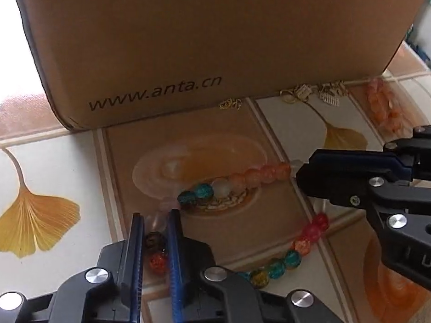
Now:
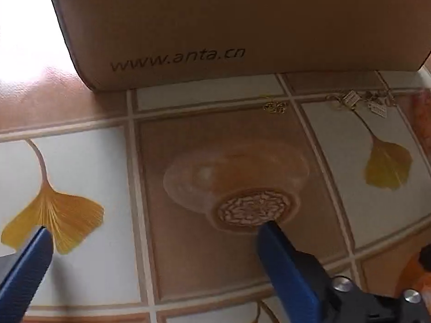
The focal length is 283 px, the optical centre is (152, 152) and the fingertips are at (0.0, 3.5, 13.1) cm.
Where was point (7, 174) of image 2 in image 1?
out of view
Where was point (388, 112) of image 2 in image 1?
[340, 101]
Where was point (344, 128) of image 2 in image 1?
[298, 119]
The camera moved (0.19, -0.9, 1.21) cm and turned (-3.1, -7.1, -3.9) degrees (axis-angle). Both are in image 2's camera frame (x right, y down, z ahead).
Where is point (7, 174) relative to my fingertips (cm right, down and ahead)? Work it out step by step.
Match in image 1: out of view, so can't triangulate
Estimated depth ~ 14.0 cm
Right of the camera ~ -8.0 cm
Down from the camera ~ 1.2 cm
From the fingertips = (right, down, depth) - fingertips = (-8.0, 1.2, 14.0) - (0.0, 3.5, 13.1) = (-8.0, -2.3, 0.9) cm
If I closed now, would that point be between the fingertips? no
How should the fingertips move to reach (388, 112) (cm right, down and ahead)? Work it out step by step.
Match in image 1: (340, 101)
Lens distortion: too large to triangulate
Estimated depth ~ 14.6 cm
Right of the camera ~ 16.6 cm
Down from the camera ~ -2.8 cm
From the fingertips = (right, down, depth) - fingertips = (16.6, -2.8, 14.6) - (0.0, 3.5, 13.1) = (16.6, -6.3, 1.5) cm
If I closed now, would that point be between the fingertips? no
